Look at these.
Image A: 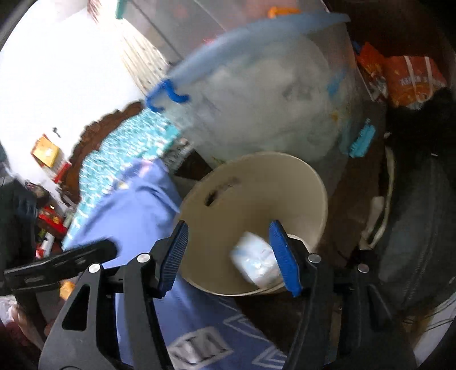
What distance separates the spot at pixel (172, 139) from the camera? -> 0.545 m.
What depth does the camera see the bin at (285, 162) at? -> 0.239 m.
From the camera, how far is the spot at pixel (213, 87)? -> 0.217 m.
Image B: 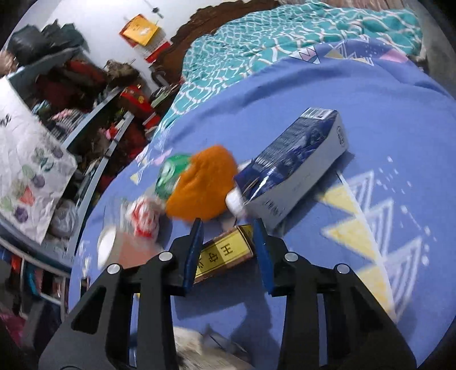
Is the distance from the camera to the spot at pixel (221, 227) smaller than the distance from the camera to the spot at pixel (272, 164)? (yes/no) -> No.
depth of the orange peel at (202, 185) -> 0.154 m.
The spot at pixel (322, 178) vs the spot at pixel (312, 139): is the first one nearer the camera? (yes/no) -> No.
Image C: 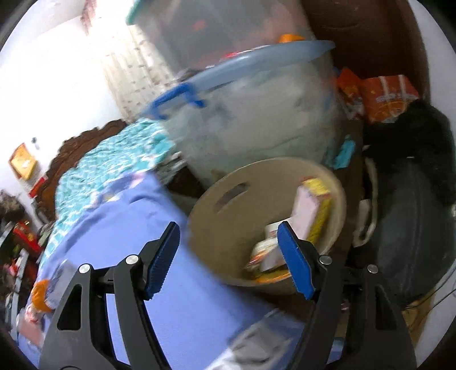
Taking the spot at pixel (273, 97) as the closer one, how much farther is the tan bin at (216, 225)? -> 0.075 m.
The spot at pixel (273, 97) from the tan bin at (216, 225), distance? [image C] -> 0.223 m.
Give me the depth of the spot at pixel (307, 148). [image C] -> 0.273 m.
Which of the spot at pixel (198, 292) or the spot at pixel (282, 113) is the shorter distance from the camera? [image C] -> The spot at pixel (198, 292).
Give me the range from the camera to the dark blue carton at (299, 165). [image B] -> 0.133 m.
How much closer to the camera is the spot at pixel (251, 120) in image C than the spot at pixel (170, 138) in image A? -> 0.292 m.
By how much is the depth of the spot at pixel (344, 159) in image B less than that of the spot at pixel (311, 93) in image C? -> 0.080 m.
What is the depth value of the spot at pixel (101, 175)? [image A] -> 1.307 m.
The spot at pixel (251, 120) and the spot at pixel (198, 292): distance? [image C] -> 0.246 m.
